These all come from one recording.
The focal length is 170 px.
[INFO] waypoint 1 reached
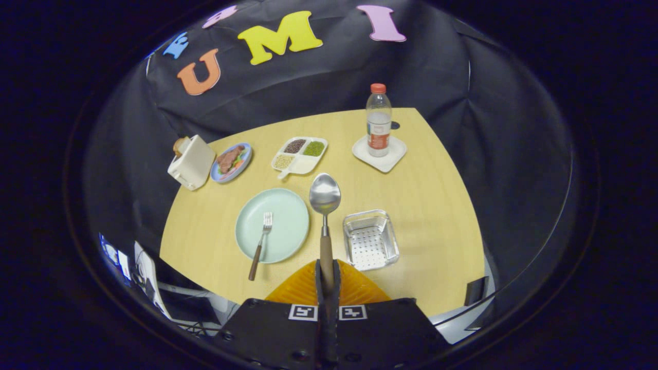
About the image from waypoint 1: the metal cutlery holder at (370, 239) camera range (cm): 31.0
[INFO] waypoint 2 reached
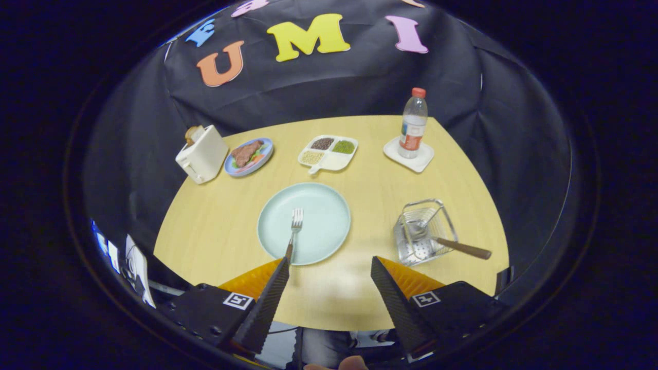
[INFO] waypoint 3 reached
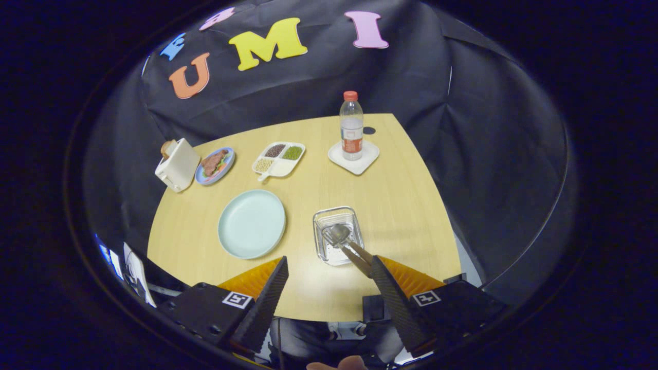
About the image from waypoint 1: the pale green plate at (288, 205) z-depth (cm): 39.7
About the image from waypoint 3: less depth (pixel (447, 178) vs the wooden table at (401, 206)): wooden table at (401, 206)
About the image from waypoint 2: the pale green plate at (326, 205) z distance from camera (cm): 36.2
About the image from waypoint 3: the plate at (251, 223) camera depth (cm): 38.5
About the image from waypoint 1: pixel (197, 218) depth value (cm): 43.4
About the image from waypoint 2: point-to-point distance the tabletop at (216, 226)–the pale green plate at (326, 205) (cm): 31.6
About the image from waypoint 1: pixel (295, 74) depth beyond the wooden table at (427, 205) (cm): 21.8
